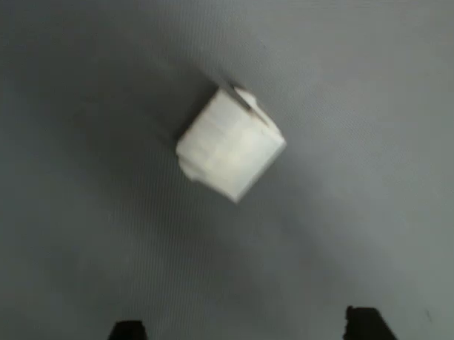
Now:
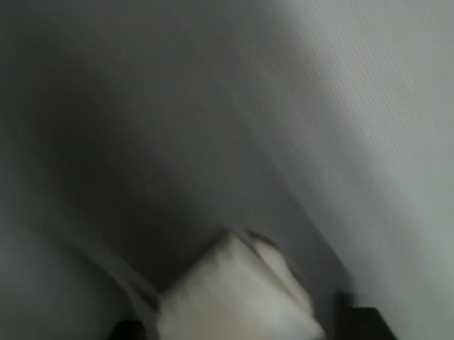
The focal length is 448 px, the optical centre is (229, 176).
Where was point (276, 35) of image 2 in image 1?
out of view
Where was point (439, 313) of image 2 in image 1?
[381, 143]
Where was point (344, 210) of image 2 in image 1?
[296, 67]
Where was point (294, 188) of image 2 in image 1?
[257, 54]
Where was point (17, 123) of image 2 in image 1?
[61, 26]
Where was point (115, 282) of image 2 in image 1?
[141, 142]
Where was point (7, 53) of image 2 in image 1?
out of view
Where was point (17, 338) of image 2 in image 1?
[77, 194]
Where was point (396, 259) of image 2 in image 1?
[340, 103]
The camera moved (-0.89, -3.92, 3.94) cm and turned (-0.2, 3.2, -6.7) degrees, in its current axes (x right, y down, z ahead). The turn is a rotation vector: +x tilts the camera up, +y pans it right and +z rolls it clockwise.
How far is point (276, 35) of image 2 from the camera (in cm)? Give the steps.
Same point in image 1: out of view, so can't triangulate
Depth ≈ 8.5 cm
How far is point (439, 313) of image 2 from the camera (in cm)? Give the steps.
Same point in image 1: (381, 143)
Lens distortion: small
Without the rotation = (381, 143) rotated by (0.2, -3.2, 6.7) degrees = (357, 158)
Parallax in y = 158 − 313 = -155 px
Pixels from centre = 158 − 176 = -18 px
Depth = (focal length × move down − pixels from centre × move ahead) ÷ parallax = (448 × (-3.92) − (-18) × 3.94) ÷ (-155) = (-1756.16 − (-70.92)) ÷ (-155) = -1685.24 ÷ (-155) = 10.9 cm
